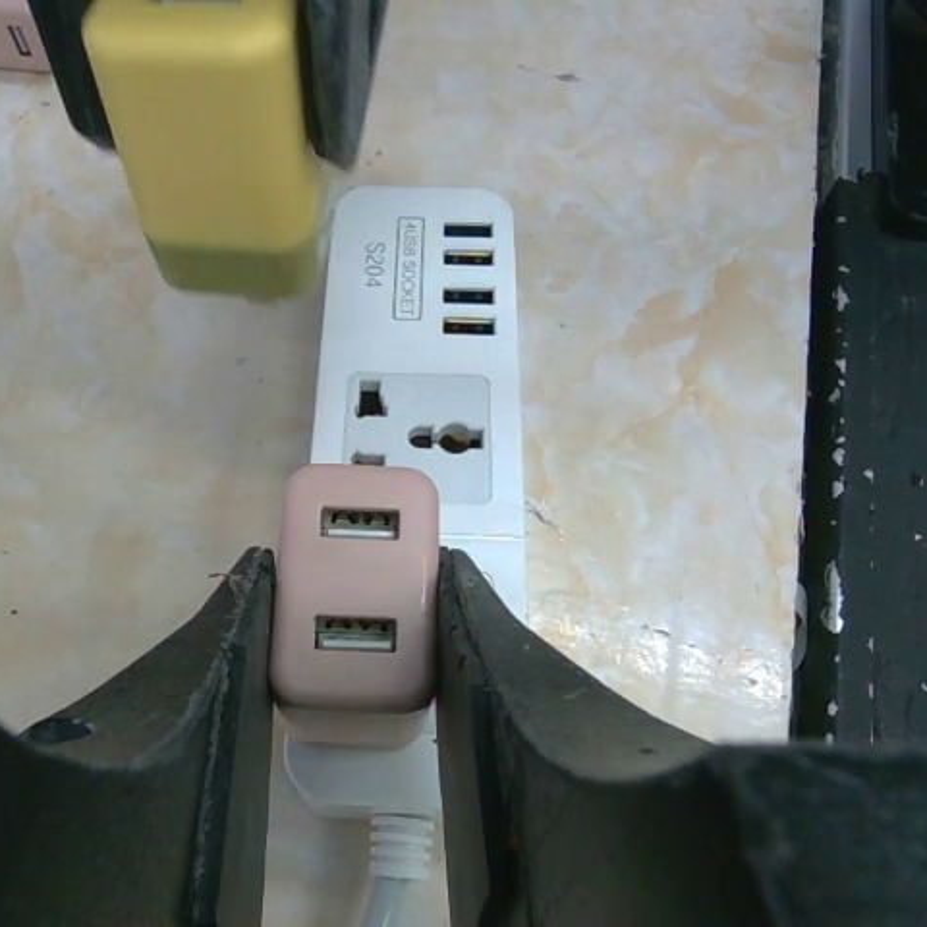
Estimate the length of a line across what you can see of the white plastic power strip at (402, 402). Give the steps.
Real span: about 4.8 cm
Endpoints: (316, 405), (519, 400)
Span in the image = sqrt((519 - 316)^2 + (405 - 400)^2) = 203 px
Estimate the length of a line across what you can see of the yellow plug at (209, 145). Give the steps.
Real span: about 2.5 cm
Endpoints: (121, 159), (306, 130)
Span in the image = sqrt((306 - 121)^2 + (159 - 130)^2) = 187 px
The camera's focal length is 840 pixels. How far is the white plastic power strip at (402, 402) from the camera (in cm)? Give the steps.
Depth = focal length * real span / span in the image = 840 * 4.8 / 203 = 19.9 cm
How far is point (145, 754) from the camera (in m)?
0.062
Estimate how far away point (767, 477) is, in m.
0.220
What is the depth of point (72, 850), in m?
0.045
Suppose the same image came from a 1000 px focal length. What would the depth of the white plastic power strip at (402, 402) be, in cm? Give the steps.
Depth = focal length * real span / span in the image = 1000 * 4.8 / 203 = 23.6 cm
